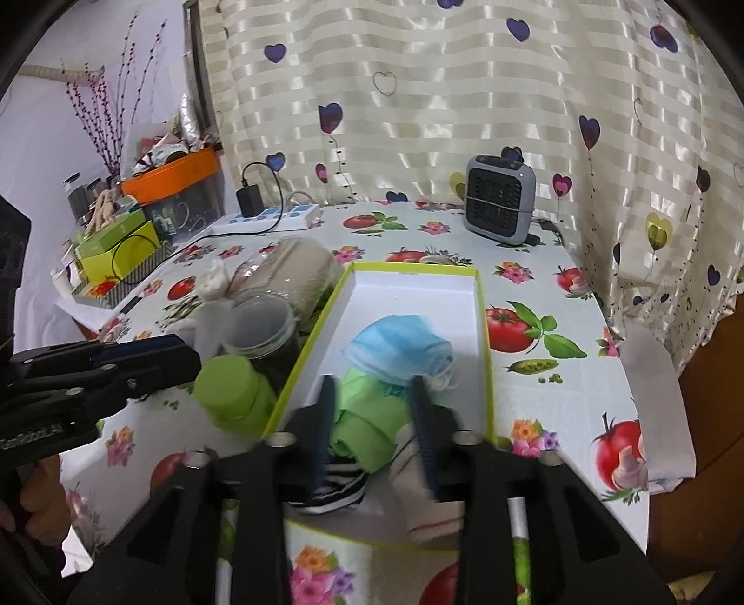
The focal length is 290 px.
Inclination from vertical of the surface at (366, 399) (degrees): 60
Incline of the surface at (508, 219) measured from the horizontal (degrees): 88
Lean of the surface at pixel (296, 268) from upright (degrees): 61
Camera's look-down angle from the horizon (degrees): 38
